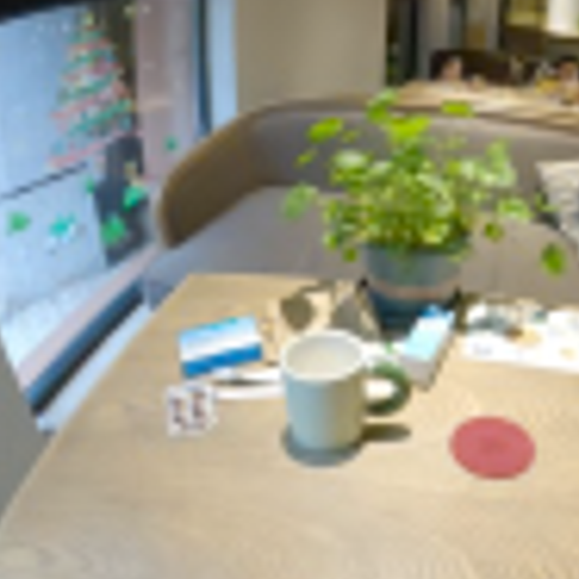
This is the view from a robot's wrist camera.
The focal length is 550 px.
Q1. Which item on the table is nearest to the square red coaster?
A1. The coaster is round, not square; the mug is nearest.

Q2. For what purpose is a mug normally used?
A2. Drinking beverages

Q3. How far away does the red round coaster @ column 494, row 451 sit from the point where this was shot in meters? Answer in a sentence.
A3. Seen from the camera, the red round coaster @ column 494, row 451 lies at a depth of 0.507 metres.

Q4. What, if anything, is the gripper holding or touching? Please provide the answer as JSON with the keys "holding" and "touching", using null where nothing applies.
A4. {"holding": null, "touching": null}

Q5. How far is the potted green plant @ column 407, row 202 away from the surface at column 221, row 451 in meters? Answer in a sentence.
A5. The actual distance between the potted green plant @ column 407, row 202 and the surface at column 221, row 451 is close to 0.361 metres.

